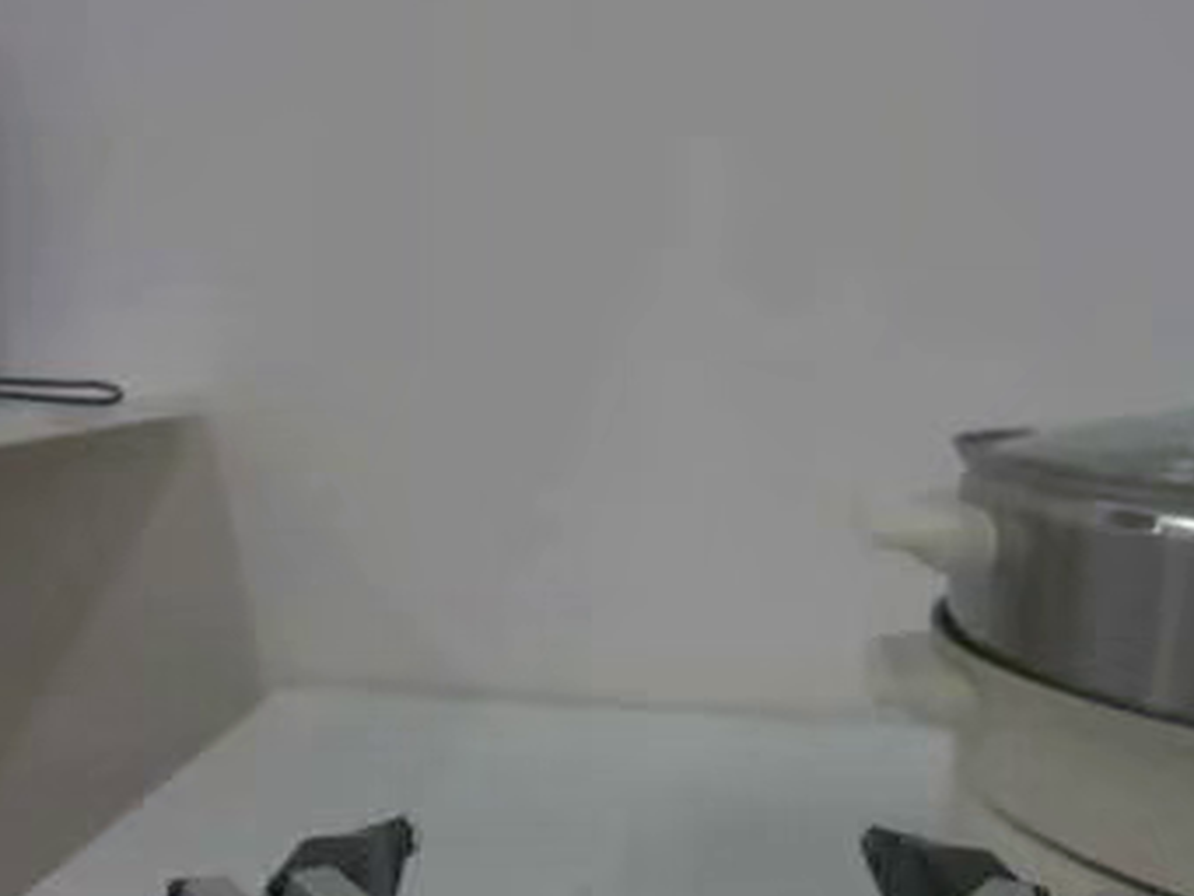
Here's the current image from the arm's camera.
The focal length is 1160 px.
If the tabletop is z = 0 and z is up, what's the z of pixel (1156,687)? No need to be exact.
16 cm
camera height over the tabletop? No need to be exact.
28 cm
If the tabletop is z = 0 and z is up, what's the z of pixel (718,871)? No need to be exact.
0 cm
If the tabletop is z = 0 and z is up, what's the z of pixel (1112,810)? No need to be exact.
12 cm
